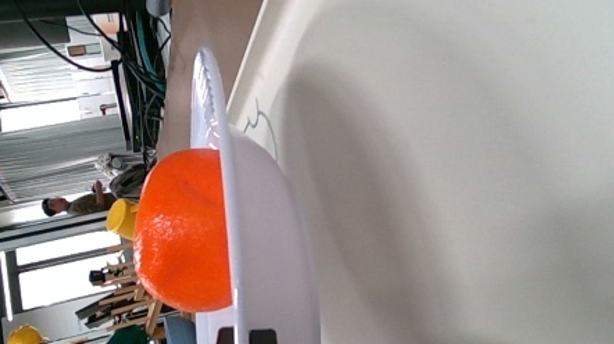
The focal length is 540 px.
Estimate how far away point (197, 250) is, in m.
0.200
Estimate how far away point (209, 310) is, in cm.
21.0
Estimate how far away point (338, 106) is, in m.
0.233
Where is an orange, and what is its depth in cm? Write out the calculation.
Location: (185, 250)
Endpoints: (174, 152), (185, 311)
Span in pixels = sqrt((185 - 174)^2 + (311 - 152)^2) = 159 px
Real span: about 6.4 cm
Distance = focal length * real span / span in pixels = 540 * 6.4 / 159 = 21.7 cm
